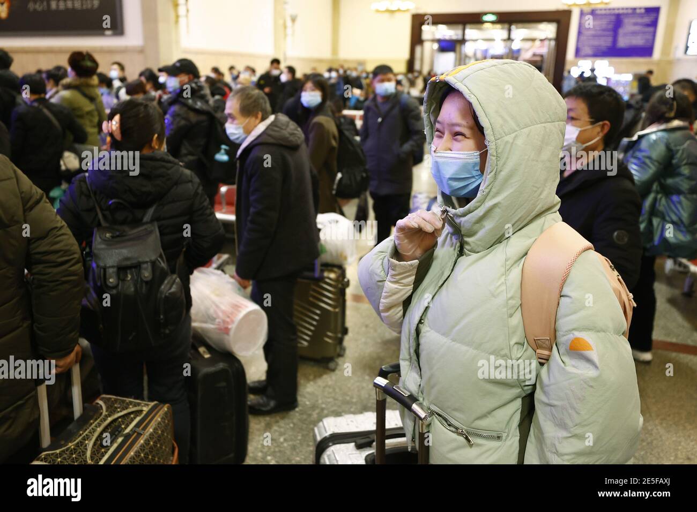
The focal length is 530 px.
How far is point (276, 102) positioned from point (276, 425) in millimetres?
6719

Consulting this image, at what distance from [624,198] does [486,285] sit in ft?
4.45

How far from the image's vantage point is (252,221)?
256 centimetres

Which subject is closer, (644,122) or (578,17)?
(644,122)

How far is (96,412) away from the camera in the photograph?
1.84m

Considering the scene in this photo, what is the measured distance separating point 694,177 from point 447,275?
8.88ft

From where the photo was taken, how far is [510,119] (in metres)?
1.09

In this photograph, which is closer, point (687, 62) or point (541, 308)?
point (541, 308)

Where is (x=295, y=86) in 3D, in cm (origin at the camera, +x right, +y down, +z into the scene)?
(-76, -244, 767)

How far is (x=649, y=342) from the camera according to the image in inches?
135

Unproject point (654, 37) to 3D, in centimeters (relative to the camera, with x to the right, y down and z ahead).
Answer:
(1007, -721, 1756)

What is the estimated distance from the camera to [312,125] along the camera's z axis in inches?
161

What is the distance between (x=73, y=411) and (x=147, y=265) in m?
0.67

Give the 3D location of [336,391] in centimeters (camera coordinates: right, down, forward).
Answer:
(-7, 79, 311)

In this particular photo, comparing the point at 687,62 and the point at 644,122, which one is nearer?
the point at 644,122

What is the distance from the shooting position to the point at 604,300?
104 cm

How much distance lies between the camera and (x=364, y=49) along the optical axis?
73.2ft

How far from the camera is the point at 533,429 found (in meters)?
1.15

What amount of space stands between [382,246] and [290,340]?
1.57 meters

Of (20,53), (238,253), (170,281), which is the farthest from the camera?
(20,53)

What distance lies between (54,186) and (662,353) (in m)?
4.85

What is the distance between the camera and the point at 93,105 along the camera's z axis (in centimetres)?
532

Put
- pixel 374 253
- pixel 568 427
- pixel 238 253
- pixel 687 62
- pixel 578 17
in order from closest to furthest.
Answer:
pixel 568 427
pixel 374 253
pixel 238 253
pixel 687 62
pixel 578 17
